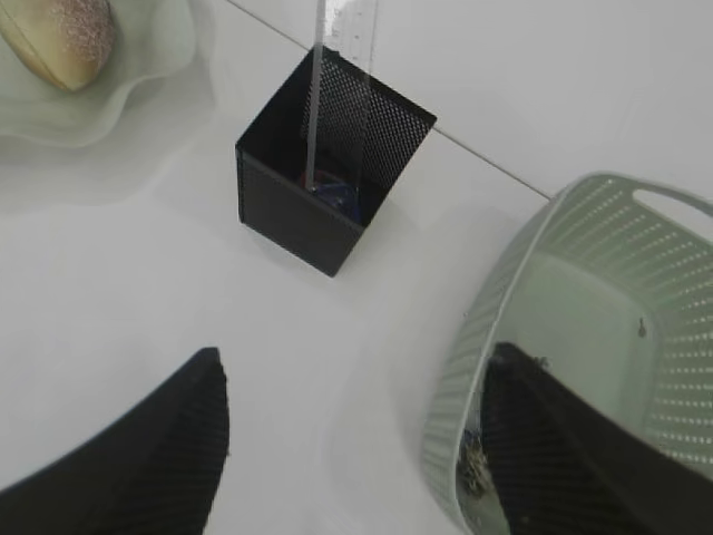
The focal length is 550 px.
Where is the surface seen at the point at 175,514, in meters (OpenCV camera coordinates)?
(-0.029, 0.043, 0.088)

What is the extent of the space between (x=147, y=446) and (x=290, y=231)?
23.4cm

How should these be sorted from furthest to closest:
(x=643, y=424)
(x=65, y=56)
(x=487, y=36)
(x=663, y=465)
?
(x=487, y=36), (x=643, y=424), (x=65, y=56), (x=663, y=465)

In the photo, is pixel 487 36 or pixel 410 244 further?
pixel 487 36

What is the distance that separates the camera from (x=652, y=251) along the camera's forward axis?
33.9cm

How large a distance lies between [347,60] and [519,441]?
215mm

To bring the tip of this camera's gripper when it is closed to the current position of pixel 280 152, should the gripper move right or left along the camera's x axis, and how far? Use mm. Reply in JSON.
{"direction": "left", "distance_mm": 44}

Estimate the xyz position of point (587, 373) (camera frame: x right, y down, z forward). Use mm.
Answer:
(150, 84, 361)

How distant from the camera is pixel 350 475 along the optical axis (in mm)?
318

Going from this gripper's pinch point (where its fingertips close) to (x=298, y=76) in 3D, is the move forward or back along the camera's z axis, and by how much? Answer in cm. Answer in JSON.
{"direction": "forward", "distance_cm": 15.1}

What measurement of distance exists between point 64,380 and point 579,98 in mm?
401

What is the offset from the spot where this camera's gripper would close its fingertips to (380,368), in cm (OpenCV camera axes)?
(1.5, 5.0, 21.7)

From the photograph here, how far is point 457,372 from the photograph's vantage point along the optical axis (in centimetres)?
28.4

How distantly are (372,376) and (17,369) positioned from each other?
7.82 inches

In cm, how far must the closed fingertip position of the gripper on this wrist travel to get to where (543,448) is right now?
4.6

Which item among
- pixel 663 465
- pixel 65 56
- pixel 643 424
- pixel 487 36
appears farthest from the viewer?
pixel 487 36

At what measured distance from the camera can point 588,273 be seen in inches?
14.84

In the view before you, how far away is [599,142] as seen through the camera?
1.369ft

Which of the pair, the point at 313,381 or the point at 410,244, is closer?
the point at 313,381

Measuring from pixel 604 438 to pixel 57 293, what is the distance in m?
0.315

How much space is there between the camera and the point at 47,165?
0.336 metres

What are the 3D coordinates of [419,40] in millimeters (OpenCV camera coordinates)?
(46, -154, 413)

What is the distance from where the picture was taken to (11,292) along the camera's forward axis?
0.312 metres

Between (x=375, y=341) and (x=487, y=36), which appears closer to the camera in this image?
(x=375, y=341)

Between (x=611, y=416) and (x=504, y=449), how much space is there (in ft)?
0.957

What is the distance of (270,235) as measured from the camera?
0.339 meters

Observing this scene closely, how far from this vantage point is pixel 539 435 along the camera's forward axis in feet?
0.294
